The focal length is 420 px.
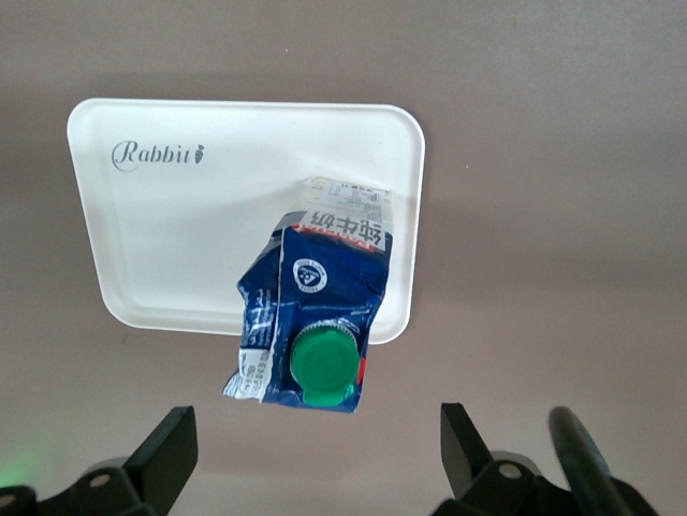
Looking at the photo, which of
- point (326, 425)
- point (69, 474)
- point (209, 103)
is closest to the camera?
point (209, 103)

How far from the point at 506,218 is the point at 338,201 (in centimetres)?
15.7

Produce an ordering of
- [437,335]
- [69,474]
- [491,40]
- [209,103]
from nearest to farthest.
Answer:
[491,40], [209,103], [437,335], [69,474]

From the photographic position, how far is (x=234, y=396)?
7.77 inches

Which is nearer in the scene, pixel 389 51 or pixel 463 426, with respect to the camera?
pixel 463 426

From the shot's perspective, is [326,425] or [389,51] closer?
[389,51]

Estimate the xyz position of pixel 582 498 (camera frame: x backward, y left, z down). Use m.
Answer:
(-0.093, -0.053, 0.054)

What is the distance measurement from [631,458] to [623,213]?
0.282m

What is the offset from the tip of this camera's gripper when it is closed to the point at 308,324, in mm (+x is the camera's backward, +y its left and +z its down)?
(-21, 6, -31)

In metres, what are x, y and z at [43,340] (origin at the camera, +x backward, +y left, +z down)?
(-0.455, 0.334, 0.089)

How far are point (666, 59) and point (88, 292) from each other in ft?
1.803

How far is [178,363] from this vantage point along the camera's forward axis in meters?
0.449

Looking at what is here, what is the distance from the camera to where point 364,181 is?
35.6 cm

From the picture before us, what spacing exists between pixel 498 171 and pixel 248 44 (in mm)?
229

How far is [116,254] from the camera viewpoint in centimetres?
40.4

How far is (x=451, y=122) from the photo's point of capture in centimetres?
33.7

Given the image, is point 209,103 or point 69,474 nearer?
point 209,103

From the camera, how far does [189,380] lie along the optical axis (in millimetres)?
457

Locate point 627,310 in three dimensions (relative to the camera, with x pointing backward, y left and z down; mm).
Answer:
(-384, -263, 47)

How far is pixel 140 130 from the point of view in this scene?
0.359 metres

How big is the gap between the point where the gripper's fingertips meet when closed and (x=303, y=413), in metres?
0.321

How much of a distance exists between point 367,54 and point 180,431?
0.297 meters

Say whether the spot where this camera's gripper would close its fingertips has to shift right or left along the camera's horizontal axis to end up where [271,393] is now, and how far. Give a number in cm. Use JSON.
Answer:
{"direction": "left", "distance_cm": 2.4}

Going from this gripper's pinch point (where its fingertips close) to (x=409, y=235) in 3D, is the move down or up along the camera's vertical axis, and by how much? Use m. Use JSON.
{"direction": "up", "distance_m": 0.081}

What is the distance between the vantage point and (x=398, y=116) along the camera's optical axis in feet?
1.096

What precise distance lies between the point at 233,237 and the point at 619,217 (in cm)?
34.2

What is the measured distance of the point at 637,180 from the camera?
34.1cm
